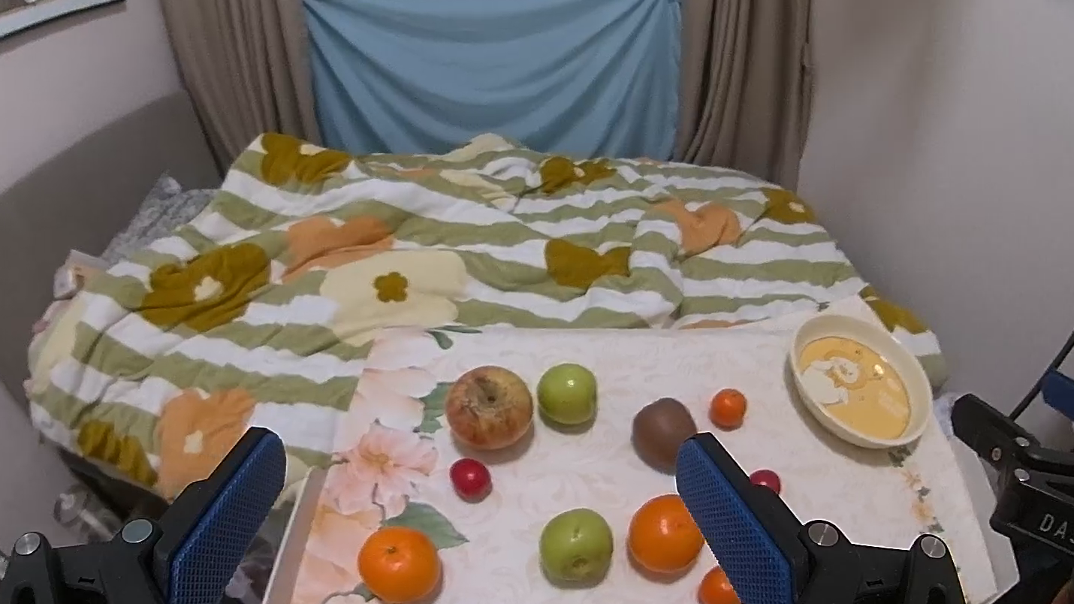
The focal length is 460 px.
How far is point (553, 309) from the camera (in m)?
0.83
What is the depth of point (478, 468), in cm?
35.1
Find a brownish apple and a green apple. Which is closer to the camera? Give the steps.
Brownish apple: at (487, 405), depth ≈ 36.3 cm
Green apple: at (575, 541), depth ≈ 27.2 cm
Comparison: 27.2 < 36.3
Closer to the camera: green apple
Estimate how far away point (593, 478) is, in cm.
35.8
